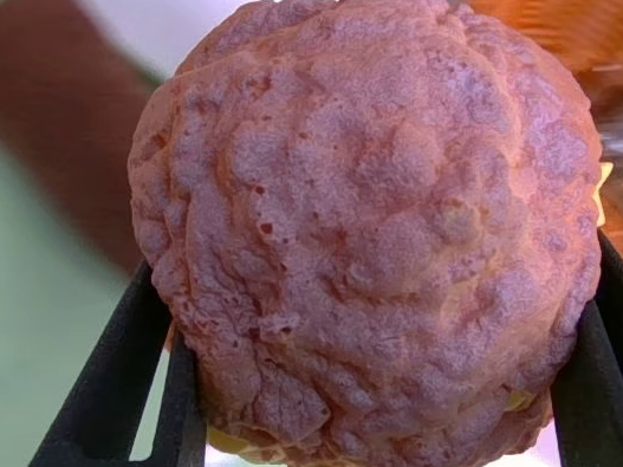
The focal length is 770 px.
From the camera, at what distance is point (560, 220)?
0.299 ft

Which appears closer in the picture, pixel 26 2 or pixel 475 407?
pixel 475 407

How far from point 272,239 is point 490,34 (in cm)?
3.9

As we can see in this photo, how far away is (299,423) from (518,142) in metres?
0.04

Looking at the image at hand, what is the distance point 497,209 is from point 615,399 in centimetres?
2.3

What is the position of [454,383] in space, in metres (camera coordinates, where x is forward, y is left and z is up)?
(0.087, -0.016, -0.017)

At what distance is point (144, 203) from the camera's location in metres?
0.10

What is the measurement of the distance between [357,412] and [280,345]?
0.039ft

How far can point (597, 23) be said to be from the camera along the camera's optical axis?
0.36 m

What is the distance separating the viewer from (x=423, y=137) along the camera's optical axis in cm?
8.2

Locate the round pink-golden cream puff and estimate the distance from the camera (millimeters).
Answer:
(369,227), 83 millimeters

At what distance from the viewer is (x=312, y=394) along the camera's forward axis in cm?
9.1

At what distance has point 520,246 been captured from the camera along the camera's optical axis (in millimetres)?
87

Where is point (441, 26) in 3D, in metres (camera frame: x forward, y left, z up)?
(0.093, -0.016, 0.025)

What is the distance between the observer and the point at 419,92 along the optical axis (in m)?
0.09

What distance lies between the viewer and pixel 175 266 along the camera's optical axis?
0.09 metres

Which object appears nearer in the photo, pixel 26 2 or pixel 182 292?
pixel 182 292
